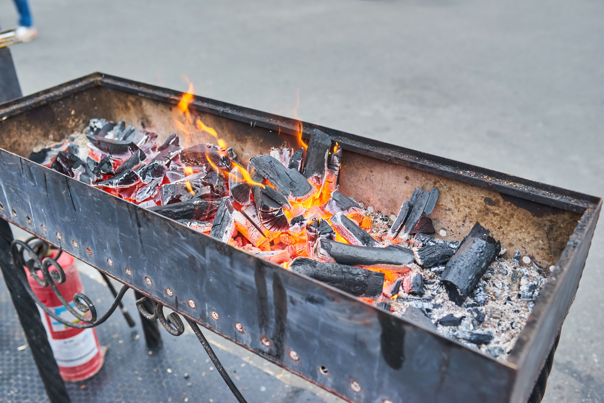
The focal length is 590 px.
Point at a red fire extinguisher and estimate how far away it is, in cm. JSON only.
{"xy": [63, 336], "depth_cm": 151.8}
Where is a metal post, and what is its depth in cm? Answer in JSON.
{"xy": [149, 324], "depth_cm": 161.0}
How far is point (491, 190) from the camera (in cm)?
110.1
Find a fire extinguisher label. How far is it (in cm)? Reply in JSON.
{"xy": [74, 349], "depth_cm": 153.9}
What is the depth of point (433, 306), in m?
1.02
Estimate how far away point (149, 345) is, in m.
1.66
